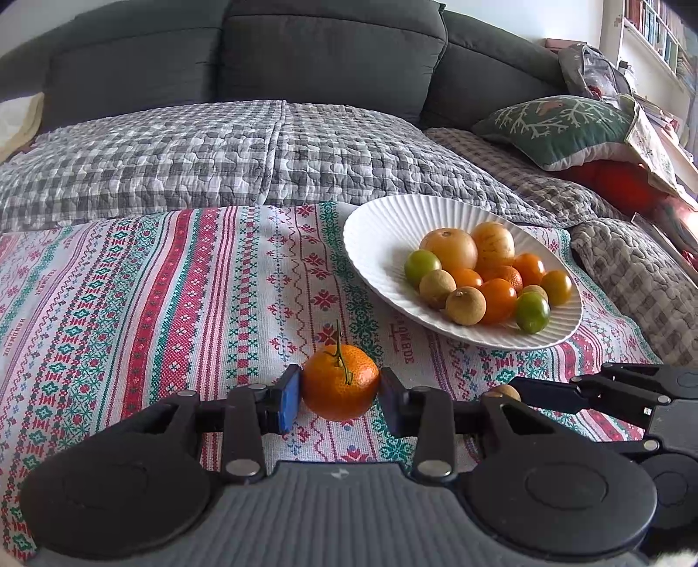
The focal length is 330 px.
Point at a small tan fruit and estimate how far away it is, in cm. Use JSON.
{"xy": [437, 284], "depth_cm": 21.1}
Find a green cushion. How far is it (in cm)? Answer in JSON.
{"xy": [566, 131], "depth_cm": 41.5}
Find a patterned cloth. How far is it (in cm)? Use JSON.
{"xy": [122, 313], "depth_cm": 19.8}
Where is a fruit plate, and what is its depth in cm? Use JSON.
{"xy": [386, 229], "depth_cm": 28.8}
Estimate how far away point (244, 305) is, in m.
0.220
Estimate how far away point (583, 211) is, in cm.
37.0
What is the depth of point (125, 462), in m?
0.053
